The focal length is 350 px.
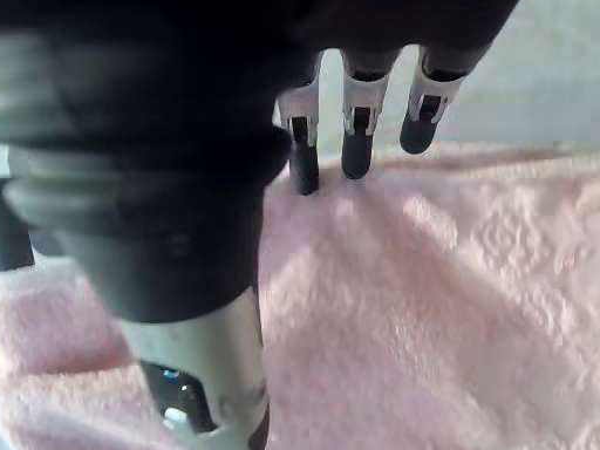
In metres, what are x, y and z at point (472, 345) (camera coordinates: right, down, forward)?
(0.093, 0.064, 0.186)

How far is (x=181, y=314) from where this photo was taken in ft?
0.197

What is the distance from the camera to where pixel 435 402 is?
18.0 centimetres

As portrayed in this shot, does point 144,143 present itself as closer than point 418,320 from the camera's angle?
Yes

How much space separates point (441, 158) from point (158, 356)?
187mm

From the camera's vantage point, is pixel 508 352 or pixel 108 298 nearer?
pixel 108 298

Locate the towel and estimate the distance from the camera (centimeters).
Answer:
(437, 339), 18.5 centimeters

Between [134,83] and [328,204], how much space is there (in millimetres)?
153

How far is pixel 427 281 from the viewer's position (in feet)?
0.632

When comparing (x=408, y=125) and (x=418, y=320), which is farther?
(x=418, y=320)

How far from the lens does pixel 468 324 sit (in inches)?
7.42

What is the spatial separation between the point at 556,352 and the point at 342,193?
0.144 meters

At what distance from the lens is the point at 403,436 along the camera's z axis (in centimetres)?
17.9

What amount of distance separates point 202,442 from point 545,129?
0.649ft

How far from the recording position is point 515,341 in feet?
0.617

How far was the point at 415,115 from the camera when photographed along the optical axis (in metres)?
0.145

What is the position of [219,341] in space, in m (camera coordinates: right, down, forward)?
(-0.015, 0.022, 0.066)

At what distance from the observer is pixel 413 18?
0.209ft
